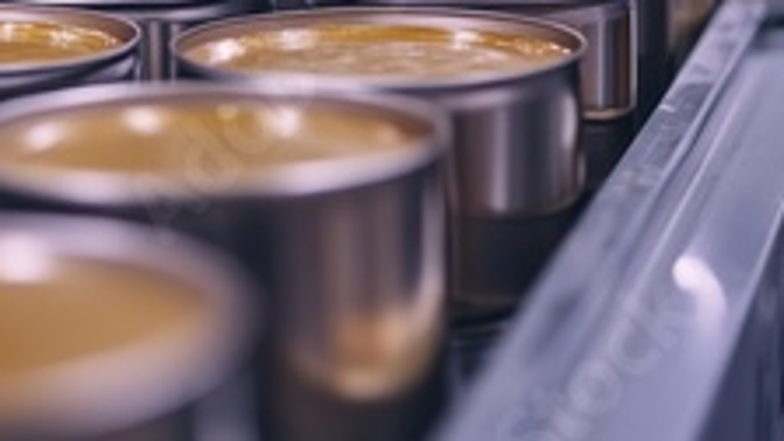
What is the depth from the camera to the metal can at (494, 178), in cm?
73.5
